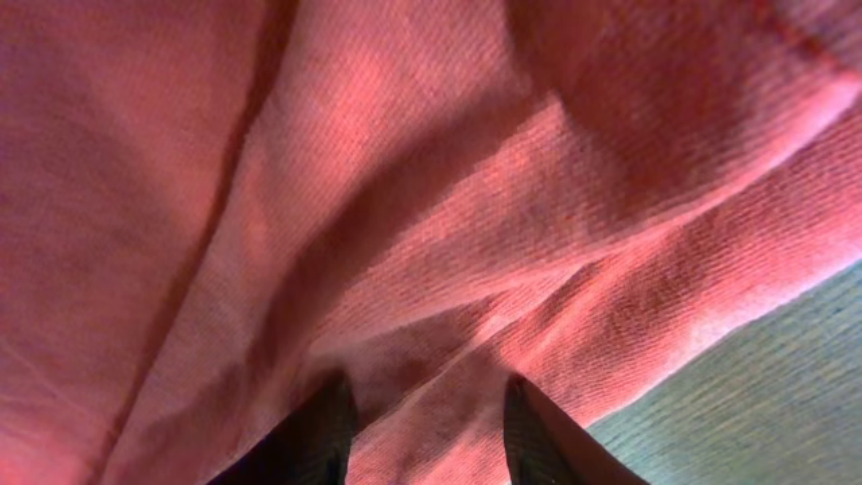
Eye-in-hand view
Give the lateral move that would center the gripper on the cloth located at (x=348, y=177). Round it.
1 centimetre left
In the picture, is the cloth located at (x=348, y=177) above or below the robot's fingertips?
above
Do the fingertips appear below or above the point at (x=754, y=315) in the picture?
below
